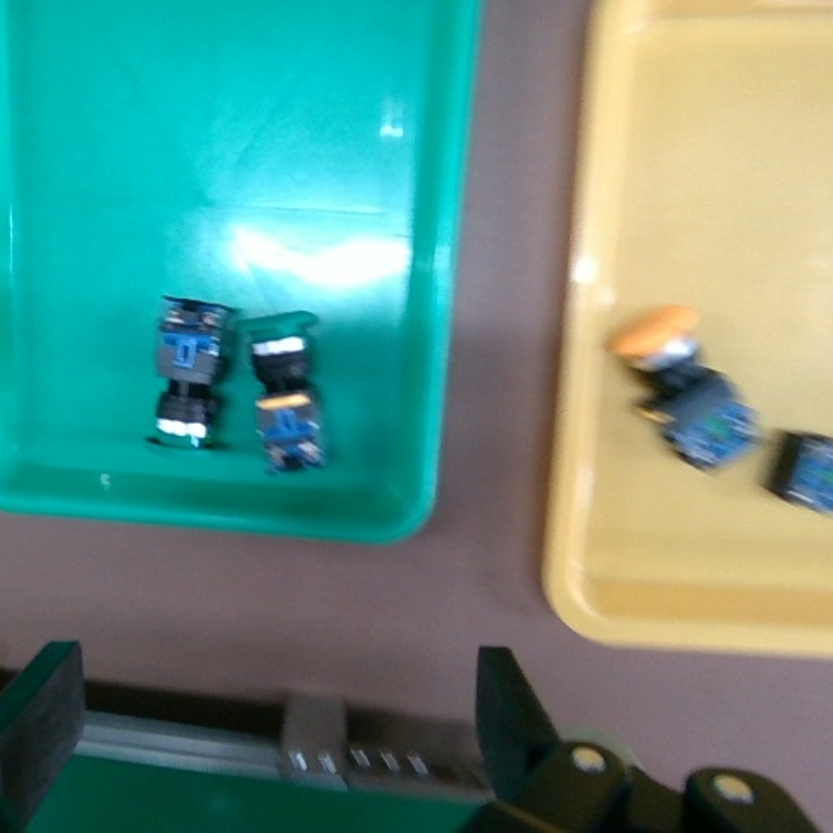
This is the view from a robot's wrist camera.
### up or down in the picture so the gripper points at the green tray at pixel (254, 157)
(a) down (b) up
(b)

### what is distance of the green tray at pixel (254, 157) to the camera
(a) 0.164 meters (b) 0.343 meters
(b)

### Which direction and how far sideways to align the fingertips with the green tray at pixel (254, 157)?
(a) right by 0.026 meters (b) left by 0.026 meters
(b)

